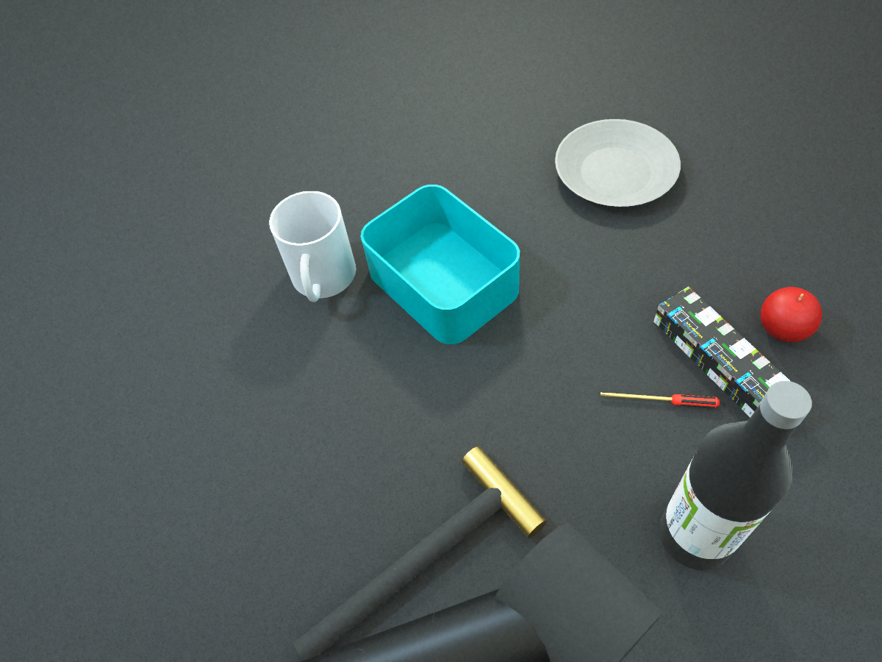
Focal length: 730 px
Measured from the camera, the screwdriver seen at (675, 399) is 839 millimetres away.
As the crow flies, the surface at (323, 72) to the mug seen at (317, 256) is 482 millimetres.
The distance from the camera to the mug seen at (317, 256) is 902 millimetres.
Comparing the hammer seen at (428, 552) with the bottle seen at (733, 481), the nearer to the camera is the bottle.
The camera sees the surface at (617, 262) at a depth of 969 millimetres.
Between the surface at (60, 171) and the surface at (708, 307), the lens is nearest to the surface at (708, 307).
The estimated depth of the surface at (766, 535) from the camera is 759 millimetres.
